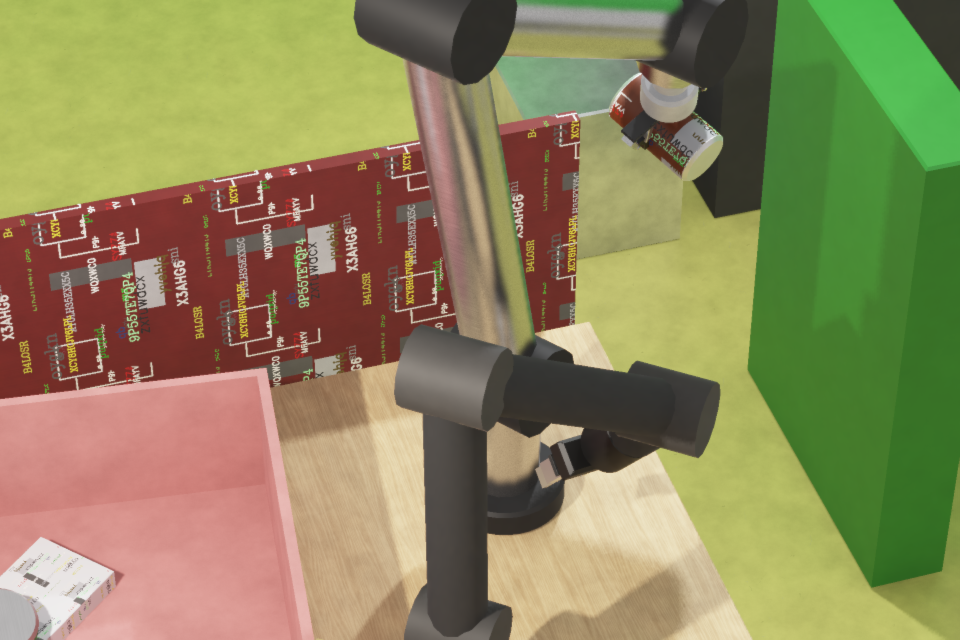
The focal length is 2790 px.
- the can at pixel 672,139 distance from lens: 3.10 m.
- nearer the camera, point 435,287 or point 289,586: Point 289,586.
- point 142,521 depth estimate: 3.14 m.
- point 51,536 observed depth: 3.12 m.
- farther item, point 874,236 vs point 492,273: Point 874,236.
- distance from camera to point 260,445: 3.14 m.
